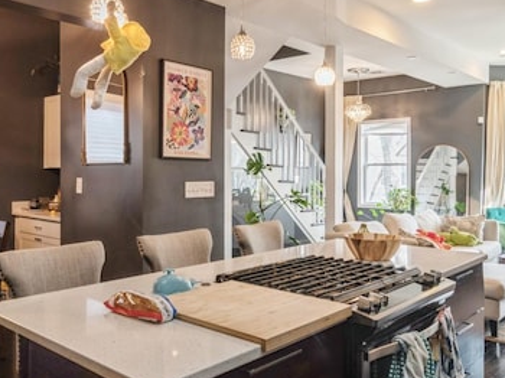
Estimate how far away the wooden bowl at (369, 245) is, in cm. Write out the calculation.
Edges: (345, 241), (401, 244)
Physical size ≈ 25.9 cm
Apparent size = √((401 − 345)² + (244 − 241)²) = 56 px
Focal length ≈ 490 px
Distance from the camera = focal length × physical size / apparent size = 490 × 25.9 / 56 = 226.6 cm
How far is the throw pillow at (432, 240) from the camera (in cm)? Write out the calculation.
Edges: (417, 229), (450, 248)
Physical size ≈ 39.9 cm
Apparent size = √((450 − 417)² + (248 − 229)²) = 38 px
Distance from the camera = focal length × physical size / apparent size = 490 × 39.9 / 38 = 514.5 cm
